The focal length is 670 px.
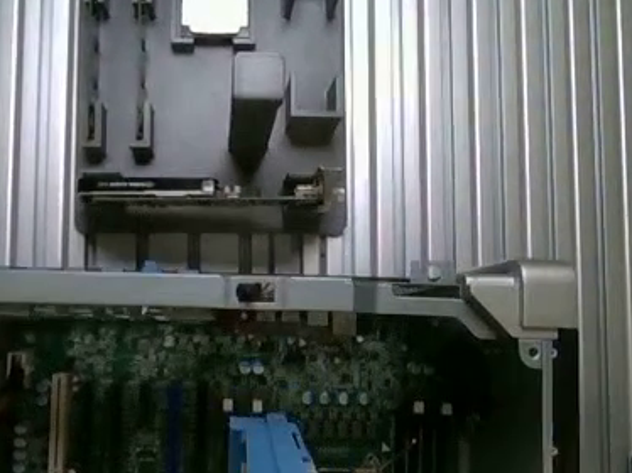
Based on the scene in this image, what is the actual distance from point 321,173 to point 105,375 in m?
0.209

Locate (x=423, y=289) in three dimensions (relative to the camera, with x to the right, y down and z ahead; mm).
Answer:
(57, 29, 369)

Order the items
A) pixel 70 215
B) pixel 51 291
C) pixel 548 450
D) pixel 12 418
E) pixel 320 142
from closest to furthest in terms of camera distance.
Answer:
pixel 51 291, pixel 548 450, pixel 12 418, pixel 70 215, pixel 320 142

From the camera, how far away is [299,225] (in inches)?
20.14

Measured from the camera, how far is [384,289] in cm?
36.1

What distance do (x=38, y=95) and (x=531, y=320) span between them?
386 millimetres

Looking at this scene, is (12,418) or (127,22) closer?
(12,418)

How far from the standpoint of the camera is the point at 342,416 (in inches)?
18.87

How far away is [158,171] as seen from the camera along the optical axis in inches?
19.42

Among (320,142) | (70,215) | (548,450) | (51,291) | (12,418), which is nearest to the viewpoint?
(51,291)

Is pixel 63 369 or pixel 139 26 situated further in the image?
pixel 139 26

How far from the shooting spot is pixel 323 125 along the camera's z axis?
50.0cm

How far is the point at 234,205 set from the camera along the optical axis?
0.444 m

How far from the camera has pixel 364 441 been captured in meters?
0.480

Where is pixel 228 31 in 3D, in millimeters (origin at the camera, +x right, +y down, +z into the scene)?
(-66, -153, 509)

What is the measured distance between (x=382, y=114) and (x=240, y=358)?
22.1cm

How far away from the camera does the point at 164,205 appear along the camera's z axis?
0.439 m

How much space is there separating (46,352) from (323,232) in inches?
8.84

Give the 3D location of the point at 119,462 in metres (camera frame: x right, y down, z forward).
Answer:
(-0.139, 0.161, 0.450)

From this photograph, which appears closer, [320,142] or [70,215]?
[70,215]

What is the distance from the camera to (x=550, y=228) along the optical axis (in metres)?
0.547

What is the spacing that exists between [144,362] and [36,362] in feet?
0.253

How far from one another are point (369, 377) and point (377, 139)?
0.606 feet
